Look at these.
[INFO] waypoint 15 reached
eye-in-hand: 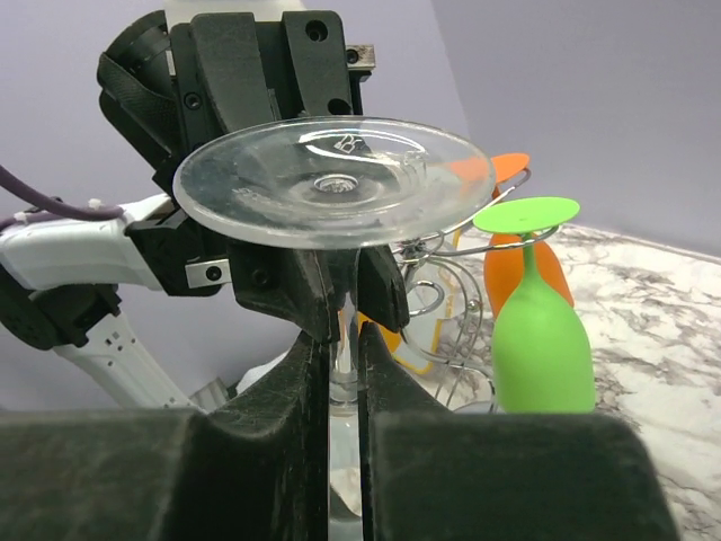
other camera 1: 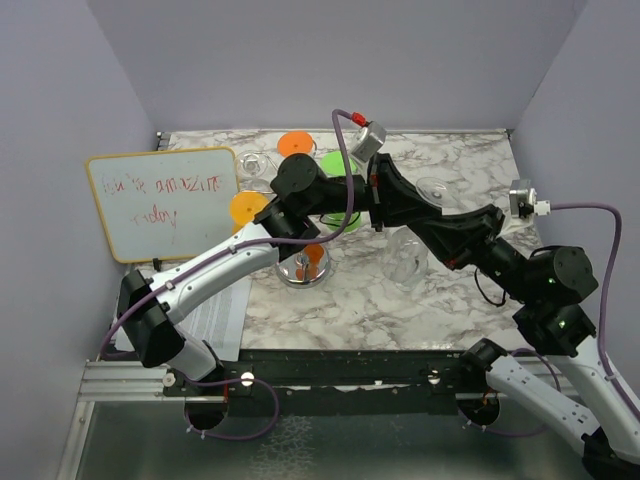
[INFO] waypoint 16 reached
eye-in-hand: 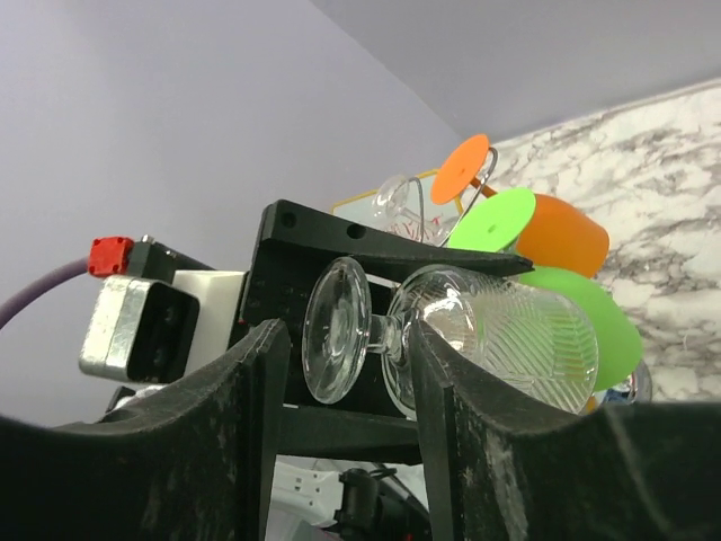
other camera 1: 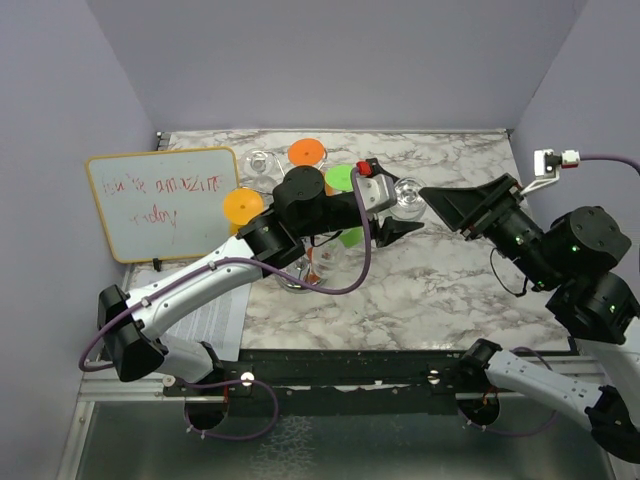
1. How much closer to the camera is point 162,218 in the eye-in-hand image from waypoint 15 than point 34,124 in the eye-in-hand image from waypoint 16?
14.6 in
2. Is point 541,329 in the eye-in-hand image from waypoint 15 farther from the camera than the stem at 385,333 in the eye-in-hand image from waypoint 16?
yes
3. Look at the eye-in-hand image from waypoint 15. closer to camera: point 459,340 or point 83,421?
point 83,421
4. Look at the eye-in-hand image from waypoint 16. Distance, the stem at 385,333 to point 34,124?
29.5 in
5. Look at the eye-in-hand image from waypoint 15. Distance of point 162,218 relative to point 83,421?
11.3 in
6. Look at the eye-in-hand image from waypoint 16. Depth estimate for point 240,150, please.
32.2 in
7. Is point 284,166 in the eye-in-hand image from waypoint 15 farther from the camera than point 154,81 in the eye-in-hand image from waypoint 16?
no
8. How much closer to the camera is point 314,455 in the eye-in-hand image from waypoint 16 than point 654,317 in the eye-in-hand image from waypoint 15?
17.3 in
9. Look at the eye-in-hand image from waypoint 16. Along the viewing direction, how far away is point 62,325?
27.8 in
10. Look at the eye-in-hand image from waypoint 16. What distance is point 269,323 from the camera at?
5.4 in
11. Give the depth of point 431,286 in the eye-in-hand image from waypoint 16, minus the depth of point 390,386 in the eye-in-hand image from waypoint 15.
3.9 in
